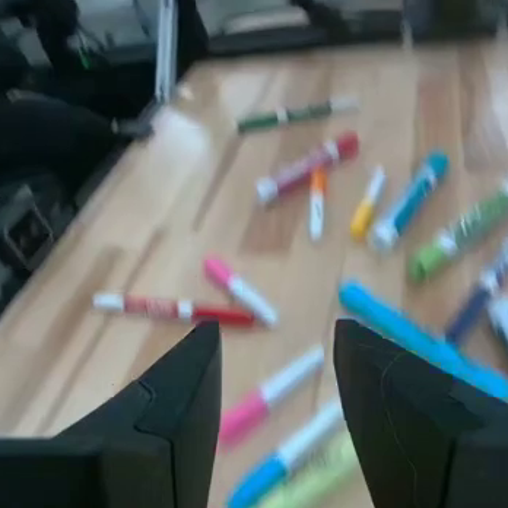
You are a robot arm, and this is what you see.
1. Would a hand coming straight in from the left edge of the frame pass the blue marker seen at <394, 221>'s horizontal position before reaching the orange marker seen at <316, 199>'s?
no
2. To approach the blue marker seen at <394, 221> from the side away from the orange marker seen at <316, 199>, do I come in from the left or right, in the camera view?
right
